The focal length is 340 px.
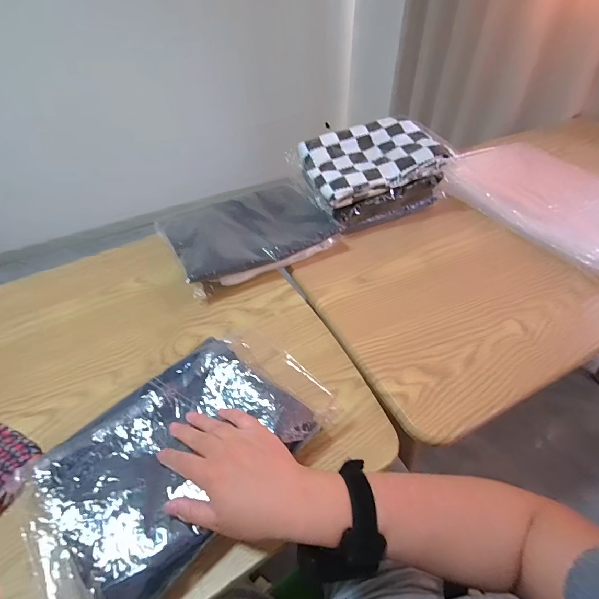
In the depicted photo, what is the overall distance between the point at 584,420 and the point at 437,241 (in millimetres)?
1151

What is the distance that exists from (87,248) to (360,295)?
230.1 centimetres

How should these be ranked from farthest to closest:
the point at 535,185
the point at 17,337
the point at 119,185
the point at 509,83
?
the point at 119,185 → the point at 509,83 → the point at 535,185 → the point at 17,337

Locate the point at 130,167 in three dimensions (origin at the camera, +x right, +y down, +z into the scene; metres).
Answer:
(-1.172, -0.915, 2.341)

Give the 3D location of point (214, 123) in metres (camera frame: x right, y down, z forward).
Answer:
(-0.593, -1.225, 2.345)

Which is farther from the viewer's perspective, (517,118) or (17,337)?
(517,118)

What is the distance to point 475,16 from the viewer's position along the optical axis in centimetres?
119.1

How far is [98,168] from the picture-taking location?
2.237 m

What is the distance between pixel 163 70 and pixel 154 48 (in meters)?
0.117

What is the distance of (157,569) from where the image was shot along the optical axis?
28.3 centimetres

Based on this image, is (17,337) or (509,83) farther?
(509,83)

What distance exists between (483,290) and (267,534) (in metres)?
0.482

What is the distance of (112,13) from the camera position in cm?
193.1

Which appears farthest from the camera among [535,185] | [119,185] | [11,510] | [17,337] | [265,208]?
[119,185]

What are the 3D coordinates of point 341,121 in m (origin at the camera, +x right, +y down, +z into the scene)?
(0.284, -1.219, 2.307)

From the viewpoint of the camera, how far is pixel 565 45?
1.011 meters

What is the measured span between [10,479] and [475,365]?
565mm

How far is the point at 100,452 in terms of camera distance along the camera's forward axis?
0.339 meters

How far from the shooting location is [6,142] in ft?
6.084

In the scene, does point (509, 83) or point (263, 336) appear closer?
point (263, 336)

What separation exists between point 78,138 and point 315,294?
2.336m

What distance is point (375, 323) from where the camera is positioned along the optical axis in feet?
1.710

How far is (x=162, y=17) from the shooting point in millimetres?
1975
